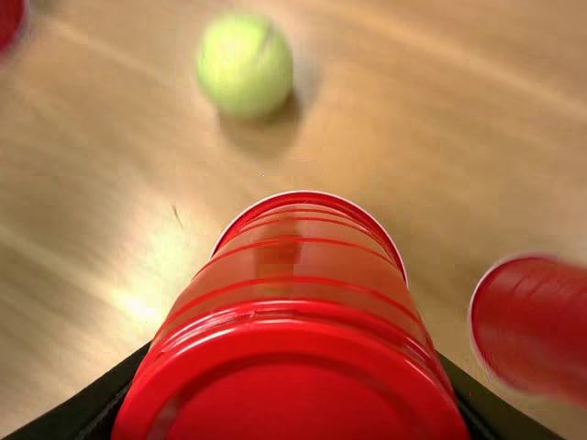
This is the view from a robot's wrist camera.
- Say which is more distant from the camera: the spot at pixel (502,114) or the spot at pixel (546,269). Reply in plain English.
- The spot at pixel (502,114) is the more distant one.
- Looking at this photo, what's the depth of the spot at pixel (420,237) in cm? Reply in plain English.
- The camera is 25.4cm from the spot at pixel (420,237).
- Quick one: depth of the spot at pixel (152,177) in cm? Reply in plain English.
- About 27.0cm.
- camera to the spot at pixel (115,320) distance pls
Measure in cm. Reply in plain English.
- 26.0cm.
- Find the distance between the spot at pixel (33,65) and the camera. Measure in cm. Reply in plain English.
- Maybe 28.6cm.
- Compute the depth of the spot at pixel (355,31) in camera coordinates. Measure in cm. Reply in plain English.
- I'd estimate 27.3cm.
